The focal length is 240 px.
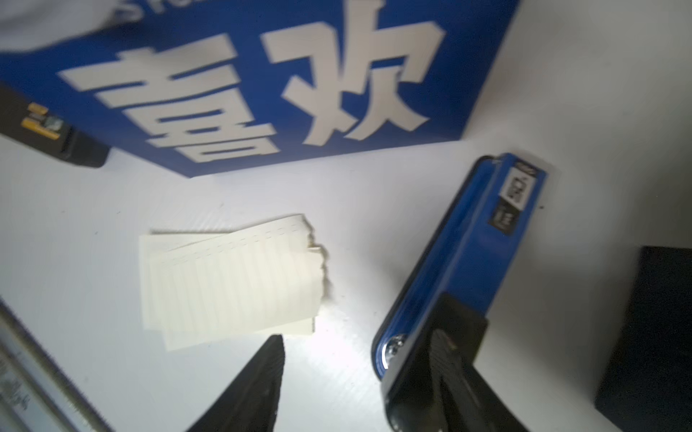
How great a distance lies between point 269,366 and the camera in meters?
0.08

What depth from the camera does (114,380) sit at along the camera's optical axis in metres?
0.20

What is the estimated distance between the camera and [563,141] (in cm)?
16.6

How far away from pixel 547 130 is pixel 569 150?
0.02m

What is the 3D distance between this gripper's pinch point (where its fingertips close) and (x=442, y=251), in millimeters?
88

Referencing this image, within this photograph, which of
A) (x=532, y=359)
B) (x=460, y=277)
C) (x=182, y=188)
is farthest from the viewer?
(x=182, y=188)

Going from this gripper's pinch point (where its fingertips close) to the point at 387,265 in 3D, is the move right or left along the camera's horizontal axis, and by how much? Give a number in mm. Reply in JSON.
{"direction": "right", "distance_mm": 25}

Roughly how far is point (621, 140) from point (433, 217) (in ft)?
0.43

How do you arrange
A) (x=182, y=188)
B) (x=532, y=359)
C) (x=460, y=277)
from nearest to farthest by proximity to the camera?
(x=460, y=277)
(x=532, y=359)
(x=182, y=188)

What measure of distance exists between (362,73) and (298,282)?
0.14 metres

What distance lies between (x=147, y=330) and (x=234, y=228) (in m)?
0.10

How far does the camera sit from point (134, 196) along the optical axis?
209 millimetres

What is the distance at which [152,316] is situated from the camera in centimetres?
19.6

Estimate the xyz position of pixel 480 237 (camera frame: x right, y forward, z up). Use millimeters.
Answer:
(70, 132, -13)

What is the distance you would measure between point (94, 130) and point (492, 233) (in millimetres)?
222

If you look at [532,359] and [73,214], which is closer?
[532,359]

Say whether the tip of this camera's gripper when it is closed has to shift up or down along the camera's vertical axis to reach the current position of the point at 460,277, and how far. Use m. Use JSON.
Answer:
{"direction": "up", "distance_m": 0.019}

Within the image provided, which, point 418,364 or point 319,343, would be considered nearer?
point 418,364

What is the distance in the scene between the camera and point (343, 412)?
17.0cm

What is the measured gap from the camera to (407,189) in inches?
6.98

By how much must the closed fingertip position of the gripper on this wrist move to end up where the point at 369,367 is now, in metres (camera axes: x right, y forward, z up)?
(0.012, 0.074, -0.051)

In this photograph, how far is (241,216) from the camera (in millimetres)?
193

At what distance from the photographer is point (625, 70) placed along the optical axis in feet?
0.54

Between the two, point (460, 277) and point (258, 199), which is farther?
point (258, 199)

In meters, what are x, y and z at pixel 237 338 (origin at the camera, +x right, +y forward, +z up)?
(-0.087, 0.184, -0.090)

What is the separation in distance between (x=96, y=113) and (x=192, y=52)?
0.07 meters

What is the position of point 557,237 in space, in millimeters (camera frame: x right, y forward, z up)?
(137, 162, -16)
